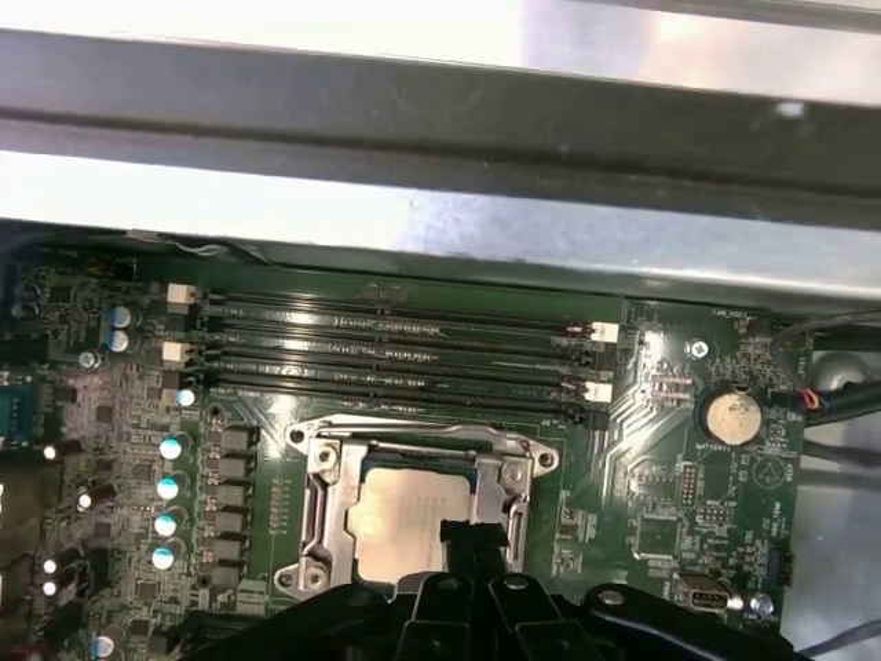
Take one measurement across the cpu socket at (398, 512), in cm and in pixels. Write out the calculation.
True size ~ 8.4 cm
Opposite edges: (304, 505), (527, 522)
Apparent size = sqrt((527 - 304)**2 + (522 - 505)**2) = 224 px
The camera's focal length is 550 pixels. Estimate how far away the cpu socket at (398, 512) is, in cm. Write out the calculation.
Depth = focal length * true size / apparent size = 550 * 8.4 / 224 = 20.6 cm
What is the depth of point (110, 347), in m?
0.201
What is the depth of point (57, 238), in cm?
17.6
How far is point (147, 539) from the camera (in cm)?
21.1
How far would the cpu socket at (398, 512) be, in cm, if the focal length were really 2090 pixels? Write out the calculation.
Depth = focal length * true size / apparent size = 2090 * 8.4 / 224 = 78.4 cm
